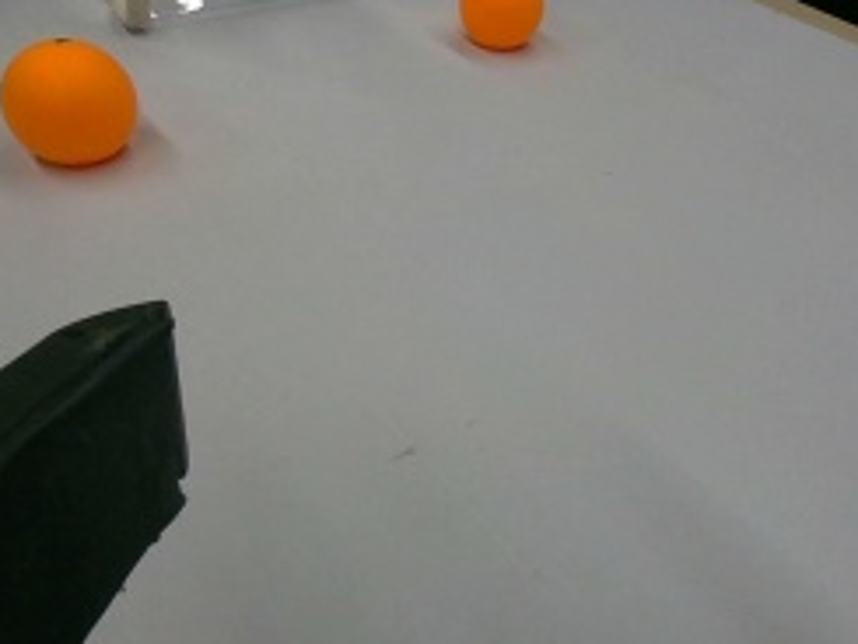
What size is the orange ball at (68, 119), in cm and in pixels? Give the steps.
Actual size ~ 3.9 cm
Opposite edges: (68, 40), (68, 166)
Apparent size = 166 - 40 = 126 px
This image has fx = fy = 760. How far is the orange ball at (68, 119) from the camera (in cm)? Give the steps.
Distance from the camera = focal length * actual size / apparent size = 760 * 3.9 / 126 = 23.5 cm
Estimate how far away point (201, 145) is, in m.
0.276
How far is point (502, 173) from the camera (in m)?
0.288
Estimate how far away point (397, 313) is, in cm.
22.5
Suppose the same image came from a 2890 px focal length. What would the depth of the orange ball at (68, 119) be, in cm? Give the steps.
Distance from the camera = focal length * actual size / apparent size = 2890 * 3.9 / 126 = 89.5 cm
